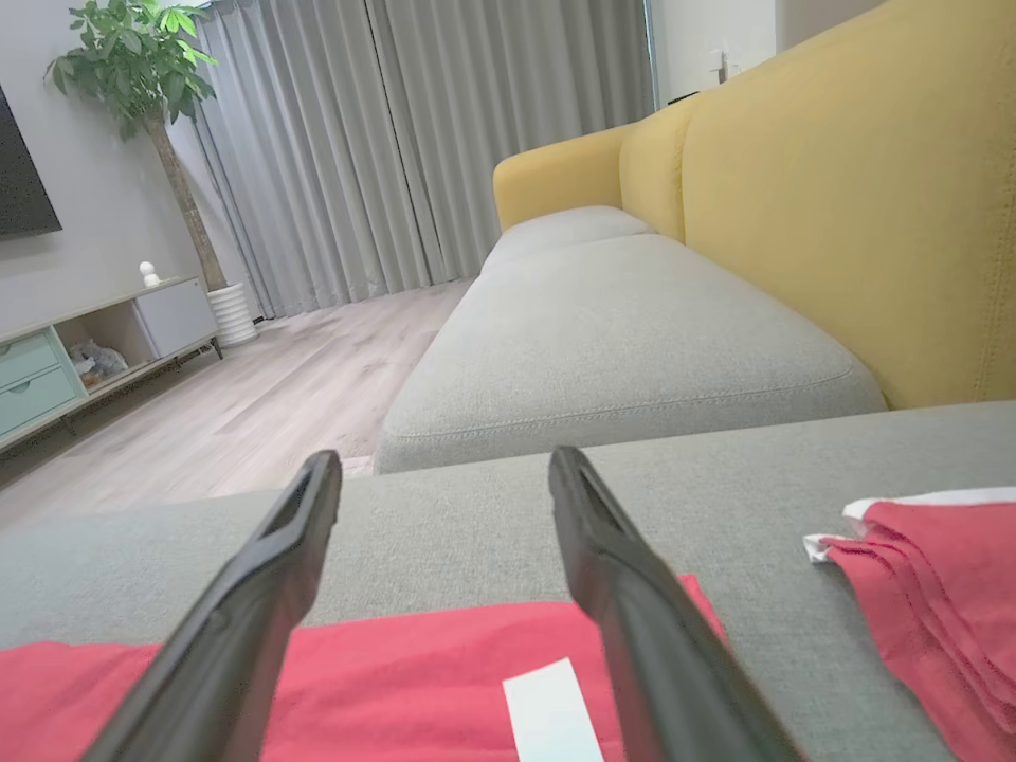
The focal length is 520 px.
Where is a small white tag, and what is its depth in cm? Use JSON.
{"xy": [547, 710], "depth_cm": 18.8}
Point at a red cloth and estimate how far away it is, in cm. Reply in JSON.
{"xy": [392, 681], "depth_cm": 21.7}
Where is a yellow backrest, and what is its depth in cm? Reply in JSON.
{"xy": [900, 157], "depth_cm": 47.0}
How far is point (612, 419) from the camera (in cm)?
54.3
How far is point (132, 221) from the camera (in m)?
2.938
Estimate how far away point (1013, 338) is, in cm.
40.6
